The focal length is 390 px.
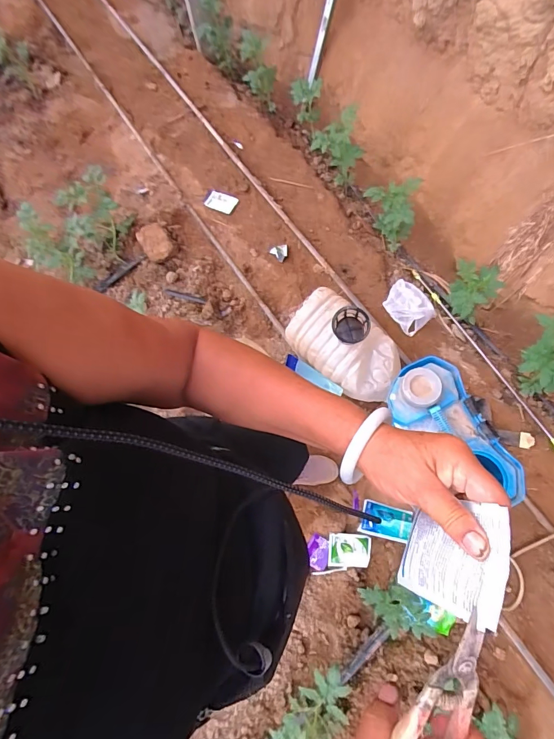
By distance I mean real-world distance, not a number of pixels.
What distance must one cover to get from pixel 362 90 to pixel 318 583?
6.105 ft

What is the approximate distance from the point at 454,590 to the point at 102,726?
27.6 cm

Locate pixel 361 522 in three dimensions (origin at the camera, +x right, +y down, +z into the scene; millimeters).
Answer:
(276, 467, 1152)

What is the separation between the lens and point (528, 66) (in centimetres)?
109.8

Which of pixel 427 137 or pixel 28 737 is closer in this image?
pixel 28 737

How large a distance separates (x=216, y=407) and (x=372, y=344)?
88.4 cm

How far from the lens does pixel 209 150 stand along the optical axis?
5.986ft

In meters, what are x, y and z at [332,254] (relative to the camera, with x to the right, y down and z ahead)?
(0.251, -0.466, 1.561)

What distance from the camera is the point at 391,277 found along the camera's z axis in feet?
4.950

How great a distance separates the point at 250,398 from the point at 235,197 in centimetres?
156.3

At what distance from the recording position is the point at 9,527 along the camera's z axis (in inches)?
8.39

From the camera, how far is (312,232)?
1.627 meters

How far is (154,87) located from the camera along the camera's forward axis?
1.949 m

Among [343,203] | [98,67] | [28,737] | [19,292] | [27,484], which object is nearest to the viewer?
[27,484]

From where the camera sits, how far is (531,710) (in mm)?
925

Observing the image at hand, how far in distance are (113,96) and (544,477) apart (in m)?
2.437

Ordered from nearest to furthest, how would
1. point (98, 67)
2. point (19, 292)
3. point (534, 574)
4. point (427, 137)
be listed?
point (19, 292) → point (534, 574) → point (427, 137) → point (98, 67)

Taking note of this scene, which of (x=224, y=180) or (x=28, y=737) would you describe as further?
(x=224, y=180)

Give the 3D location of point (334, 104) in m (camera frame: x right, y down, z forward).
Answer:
(0.277, -1.151, 1.683)

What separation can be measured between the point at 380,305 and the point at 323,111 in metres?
0.962

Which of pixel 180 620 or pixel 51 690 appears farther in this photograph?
pixel 180 620

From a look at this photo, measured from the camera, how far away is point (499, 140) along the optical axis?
1239mm

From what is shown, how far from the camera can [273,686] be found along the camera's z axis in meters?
1.046
